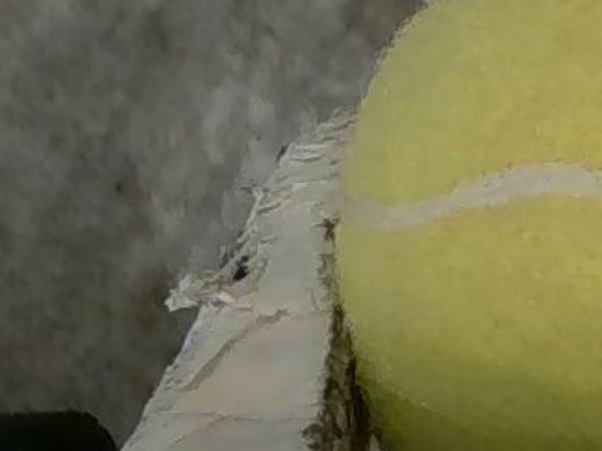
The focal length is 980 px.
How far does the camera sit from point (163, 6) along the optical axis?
26.53 inches

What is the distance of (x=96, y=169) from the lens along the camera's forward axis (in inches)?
26.86

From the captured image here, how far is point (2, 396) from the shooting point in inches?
27.36

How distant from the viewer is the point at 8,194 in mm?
700

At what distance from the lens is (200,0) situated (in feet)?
2.19

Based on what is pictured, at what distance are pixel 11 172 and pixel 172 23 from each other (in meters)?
0.14

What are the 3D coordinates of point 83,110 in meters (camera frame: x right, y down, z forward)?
(-0.135, -0.075, 0.687)

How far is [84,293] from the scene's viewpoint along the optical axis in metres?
0.68

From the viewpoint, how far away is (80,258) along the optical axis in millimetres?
683

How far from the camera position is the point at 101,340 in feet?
2.22

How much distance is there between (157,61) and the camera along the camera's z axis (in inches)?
26.51

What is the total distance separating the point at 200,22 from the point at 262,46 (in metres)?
0.04

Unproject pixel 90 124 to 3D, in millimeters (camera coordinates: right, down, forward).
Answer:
(-130, -66, 685)

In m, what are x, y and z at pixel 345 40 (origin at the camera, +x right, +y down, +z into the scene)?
(0.029, -0.118, 0.637)
